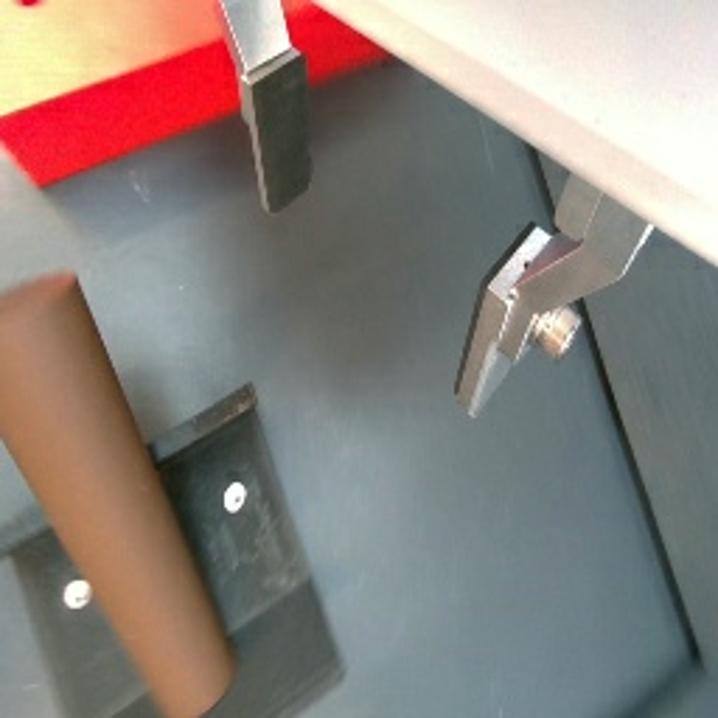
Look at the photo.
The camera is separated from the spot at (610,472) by 278 mm.
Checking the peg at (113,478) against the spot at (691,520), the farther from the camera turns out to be the spot at (691,520).
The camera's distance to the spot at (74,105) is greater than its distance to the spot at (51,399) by 66 mm.
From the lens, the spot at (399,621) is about 240 mm away.
